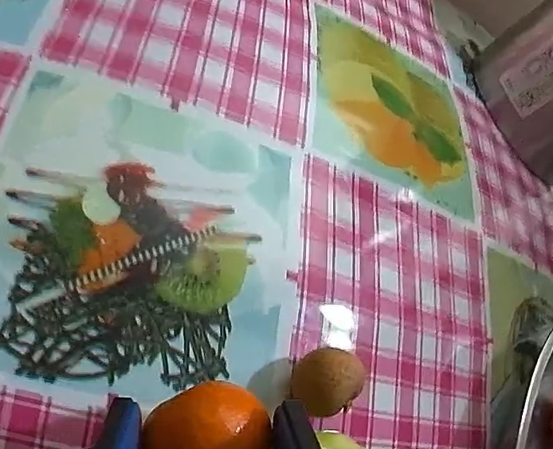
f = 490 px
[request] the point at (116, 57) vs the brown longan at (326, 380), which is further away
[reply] the point at (116, 57)
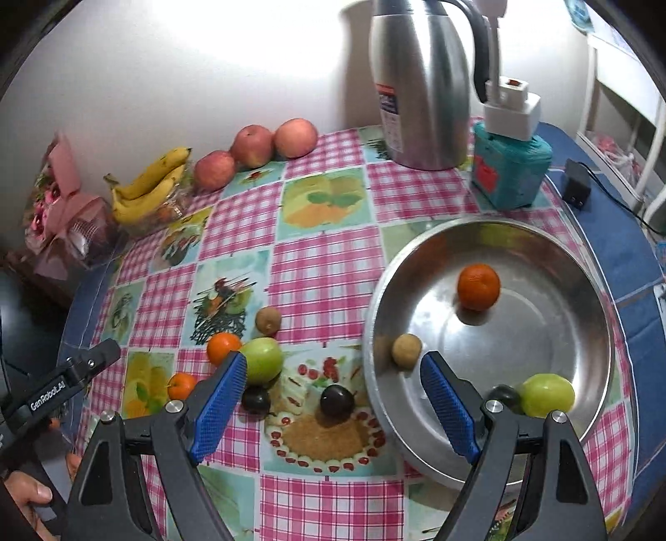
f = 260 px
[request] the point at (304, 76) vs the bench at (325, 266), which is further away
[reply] the point at (304, 76)
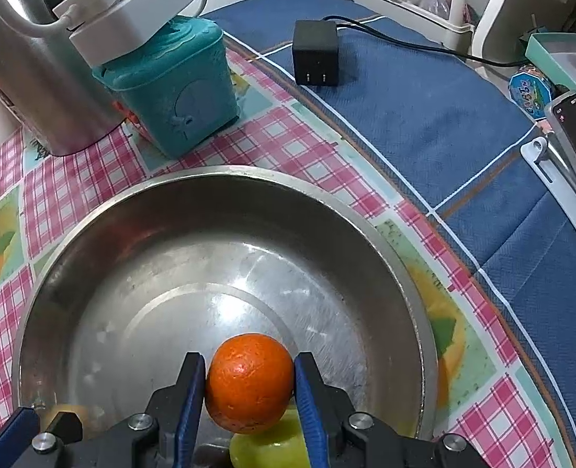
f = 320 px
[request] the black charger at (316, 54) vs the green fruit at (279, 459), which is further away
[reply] the black charger
